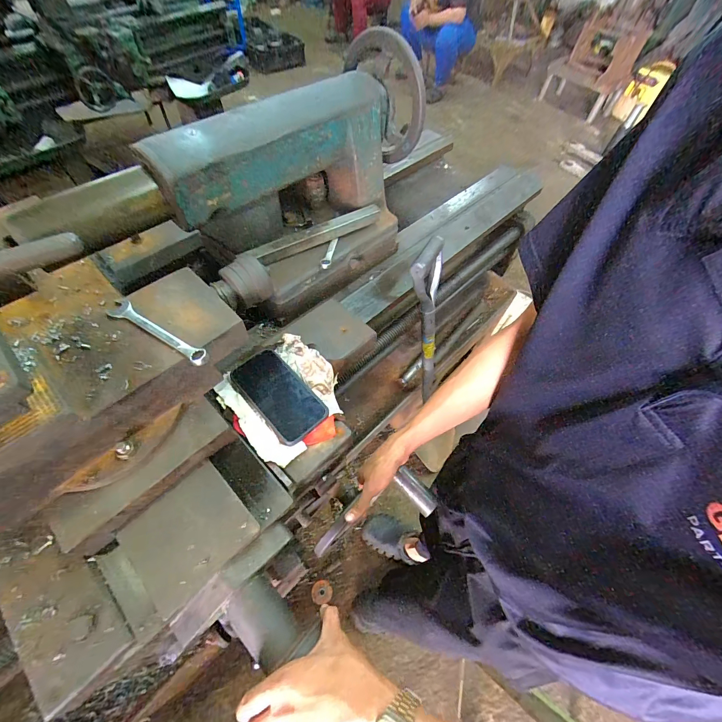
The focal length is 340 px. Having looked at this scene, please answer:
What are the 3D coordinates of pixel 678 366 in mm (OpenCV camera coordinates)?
(195, 4, 207)

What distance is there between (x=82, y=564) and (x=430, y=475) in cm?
106.6

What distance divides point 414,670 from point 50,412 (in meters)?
1.21

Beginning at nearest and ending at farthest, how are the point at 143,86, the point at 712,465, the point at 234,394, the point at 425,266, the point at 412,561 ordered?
the point at 712,465
the point at 234,394
the point at 425,266
the point at 412,561
the point at 143,86

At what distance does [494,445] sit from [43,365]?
53.1cm

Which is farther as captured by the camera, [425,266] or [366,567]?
[366,567]

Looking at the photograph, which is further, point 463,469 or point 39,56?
point 39,56

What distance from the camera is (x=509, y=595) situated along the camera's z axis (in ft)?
1.23

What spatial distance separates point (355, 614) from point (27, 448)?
106.0 centimetres

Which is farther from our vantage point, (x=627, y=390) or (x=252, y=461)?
(x=252, y=461)

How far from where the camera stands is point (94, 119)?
1.91m

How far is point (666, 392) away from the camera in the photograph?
213 mm

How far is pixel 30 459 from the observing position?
13.54 inches

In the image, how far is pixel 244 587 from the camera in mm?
396

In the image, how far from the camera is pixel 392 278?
750 millimetres

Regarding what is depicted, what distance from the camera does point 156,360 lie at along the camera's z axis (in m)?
0.40

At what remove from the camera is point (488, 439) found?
0.45 metres

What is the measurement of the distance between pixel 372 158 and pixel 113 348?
21.91 inches

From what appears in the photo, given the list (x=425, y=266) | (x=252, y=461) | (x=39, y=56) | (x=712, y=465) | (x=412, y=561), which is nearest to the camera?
(x=712, y=465)

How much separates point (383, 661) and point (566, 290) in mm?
1209

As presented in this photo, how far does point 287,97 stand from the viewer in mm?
555

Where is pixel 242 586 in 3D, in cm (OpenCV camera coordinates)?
(-13.7, 26.1, 39.0)

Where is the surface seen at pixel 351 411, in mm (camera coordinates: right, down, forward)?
(-30, 158, 1064)
